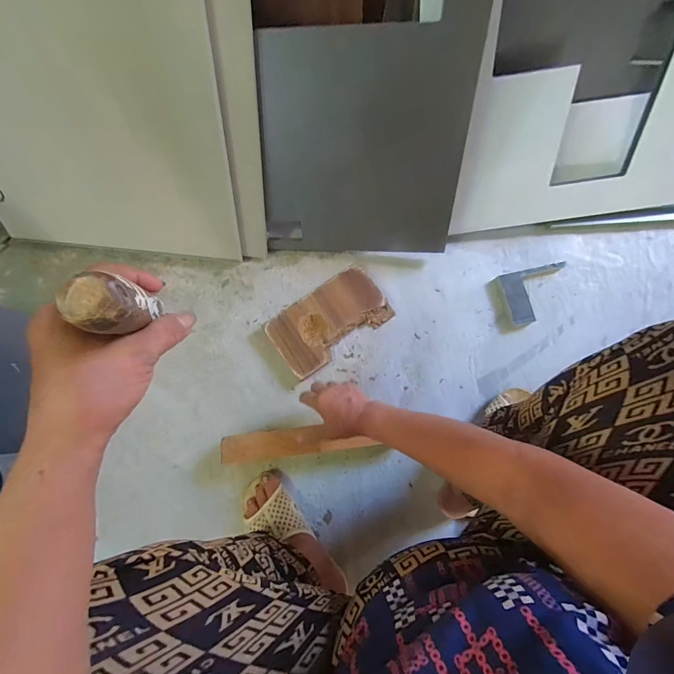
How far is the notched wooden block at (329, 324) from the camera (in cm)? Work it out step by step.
Edge pixels: (280, 355), (377, 285)
Physical span: about 22.1 cm
Span in the image = sqrt((377 - 280)^2 + (355 - 285)^2) = 120 px
Focal length: about 340 px
Distance = focal length * physical span / span in the image = 340 * 22.1 / 120 = 62.6 cm
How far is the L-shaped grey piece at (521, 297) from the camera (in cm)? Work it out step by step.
Edge pixels: (497, 280), (565, 264)
Physical span: about 13.1 cm
Span in the image = sqrt((565 - 497)^2 + (280 - 264)^2) = 70 px
Distance = focal length * physical span / span in the image = 340 * 13.1 / 70 = 63.6 cm
